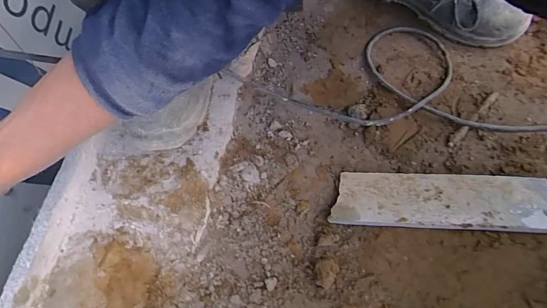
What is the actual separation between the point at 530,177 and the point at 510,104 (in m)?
0.14

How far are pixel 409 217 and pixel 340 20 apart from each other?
1.151 ft

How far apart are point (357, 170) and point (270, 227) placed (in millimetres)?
146

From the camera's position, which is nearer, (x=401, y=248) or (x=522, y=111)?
(x=401, y=248)

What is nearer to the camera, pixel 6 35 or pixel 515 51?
pixel 6 35

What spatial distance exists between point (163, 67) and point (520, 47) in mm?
614

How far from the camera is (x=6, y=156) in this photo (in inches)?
9.03

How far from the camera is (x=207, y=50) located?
8.33 inches

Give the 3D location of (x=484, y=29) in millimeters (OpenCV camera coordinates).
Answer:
(342, -202, 551)

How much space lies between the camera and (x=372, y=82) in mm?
539

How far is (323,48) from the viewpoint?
0.56m

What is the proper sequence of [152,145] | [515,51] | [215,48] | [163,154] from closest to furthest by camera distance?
[215,48] < [152,145] < [163,154] < [515,51]

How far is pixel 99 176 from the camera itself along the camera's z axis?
40.5 centimetres

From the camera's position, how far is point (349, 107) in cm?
51.6

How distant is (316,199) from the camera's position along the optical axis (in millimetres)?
452

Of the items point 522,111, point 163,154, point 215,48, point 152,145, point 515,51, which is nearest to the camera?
point 215,48

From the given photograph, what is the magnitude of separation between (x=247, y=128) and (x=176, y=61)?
0.841ft

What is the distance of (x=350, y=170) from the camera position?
46.4 cm

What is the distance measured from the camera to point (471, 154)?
48.0 centimetres

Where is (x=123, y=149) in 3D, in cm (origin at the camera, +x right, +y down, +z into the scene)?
(-19.2, -0.6, 41.9)

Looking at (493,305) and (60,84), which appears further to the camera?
(493,305)

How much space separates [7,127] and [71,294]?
0.21 meters

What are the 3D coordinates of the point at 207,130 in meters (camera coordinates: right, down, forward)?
(-0.086, -0.031, 0.424)
